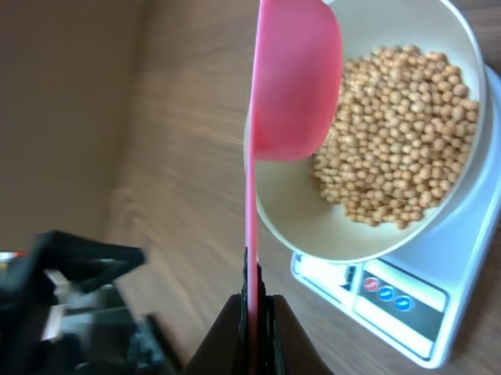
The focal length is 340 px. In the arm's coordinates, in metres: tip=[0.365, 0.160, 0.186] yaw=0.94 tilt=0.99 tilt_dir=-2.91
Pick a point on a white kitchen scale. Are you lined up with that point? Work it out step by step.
White kitchen scale: pixel (402, 292)
Going straight down, the gripper lands at: (474, 271)
Error right in the image ≈ -0.049 m
Error up in the image ≈ -0.019 m
Image right, in the arm's axes = (cos(yaw), sin(yaw)) = (cos(0.94), sin(0.94)) = (0.590, 0.808)
Image up, in the arm's axes = (-sin(yaw), cos(yaw)) = (-0.808, 0.590)
Move = error right × image right + error up × image up = -0.049 × (0.590, 0.808) + (-0.019) × (-0.808, 0.590) = (-0.014, -0.051) m
New position = tip + move = (0.365, 0.160) + (-0.014, -0.051) = (0.351, 0.109) m
Length of the move = √((-0.014)² + (-0.051)²) = 0.053 m
Lined up (within 0.02 m)? 0.053 ≥ 0.02, so no
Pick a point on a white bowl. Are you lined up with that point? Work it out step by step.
White bowl: pixel (307, 222)
Going straight down, the gripper lands at: (474, 271)
Error right in the image ≈ -0.093 m
Error up in the image ≈ 0.031 m
Image right, in the arm's axes = (cos(yaw), sin(yaw)) = (cos(0.94), sin(0.94)) = (0.590, 0.808)
Image up, in the arm's axes = (-sin(yaw), cos(yaw)) = (-0.808, 0.590)
Move = error right × image right + error up × image up = -0.093 × (0.590, 0.808) + 0.031 × (-0.808, 0.590) = (-0.080, -0.057) m
New position = tip + move = (0.365, 0.160) + (-0.080, -0.057) = (0.285, 0.103) m
Length of the move = √((-0.080)² + (-0.057)²) = 0.098 m
Lined up (within 0.02 m)? 0.098 ≥ 0.02, so no
